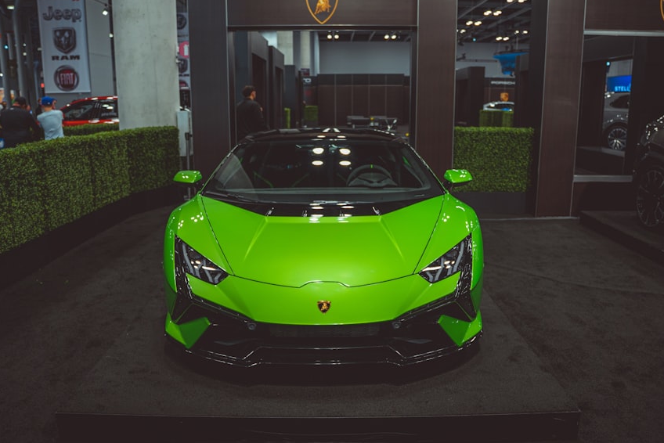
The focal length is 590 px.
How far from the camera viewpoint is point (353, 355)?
2828 millimetres

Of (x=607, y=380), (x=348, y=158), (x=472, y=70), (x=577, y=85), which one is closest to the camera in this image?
(x=607, y=380)

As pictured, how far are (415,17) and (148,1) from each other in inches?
180

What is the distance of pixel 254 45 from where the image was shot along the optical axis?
48.9 ft

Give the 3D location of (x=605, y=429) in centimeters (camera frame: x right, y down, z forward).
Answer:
(138, 105, 300)

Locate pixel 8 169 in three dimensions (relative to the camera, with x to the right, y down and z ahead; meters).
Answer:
(-2.91, -0.47, 5.24)

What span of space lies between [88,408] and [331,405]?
119 centimetres

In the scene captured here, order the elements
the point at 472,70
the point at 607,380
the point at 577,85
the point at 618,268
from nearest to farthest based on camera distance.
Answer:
the point at 607,380
the point at 618,268
the point at 577,85
the point at 472,70

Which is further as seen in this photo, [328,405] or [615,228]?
[615,228]

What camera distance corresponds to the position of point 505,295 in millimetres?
5110

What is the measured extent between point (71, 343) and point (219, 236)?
162 centimetres

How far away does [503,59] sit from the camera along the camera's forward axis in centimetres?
3532

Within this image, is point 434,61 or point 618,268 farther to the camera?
point 434,61

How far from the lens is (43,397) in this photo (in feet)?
10.8

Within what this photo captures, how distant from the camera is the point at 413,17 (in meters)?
8.76

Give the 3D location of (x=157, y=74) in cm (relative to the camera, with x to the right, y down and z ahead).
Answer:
(-305, -257, 1023)

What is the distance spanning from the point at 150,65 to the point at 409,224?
814cm

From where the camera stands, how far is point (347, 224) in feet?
11.0

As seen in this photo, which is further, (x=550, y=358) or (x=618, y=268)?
(x=618, y=268)

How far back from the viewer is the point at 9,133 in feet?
30.4

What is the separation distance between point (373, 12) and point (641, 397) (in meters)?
6.81

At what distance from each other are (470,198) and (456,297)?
6098 mm

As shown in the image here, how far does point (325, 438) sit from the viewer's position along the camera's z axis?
2857 mm
